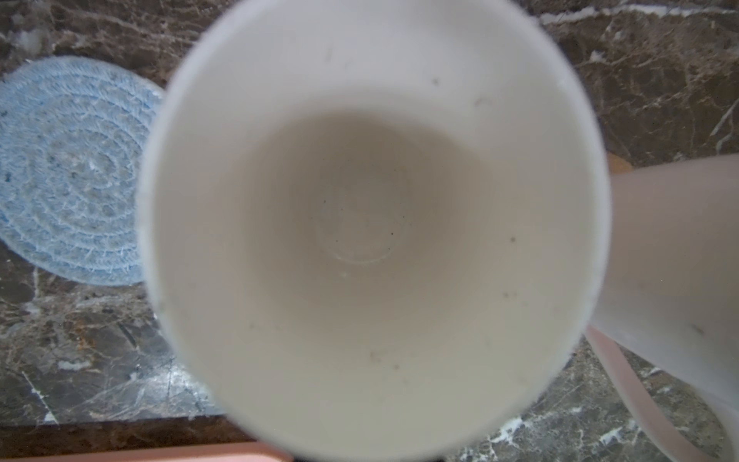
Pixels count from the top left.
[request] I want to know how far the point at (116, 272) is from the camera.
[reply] Approximately 5 inches
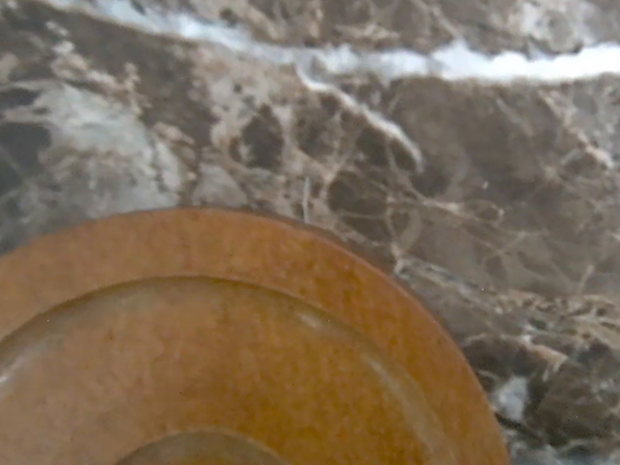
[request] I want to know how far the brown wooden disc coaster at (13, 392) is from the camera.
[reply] Approximately 4 inches
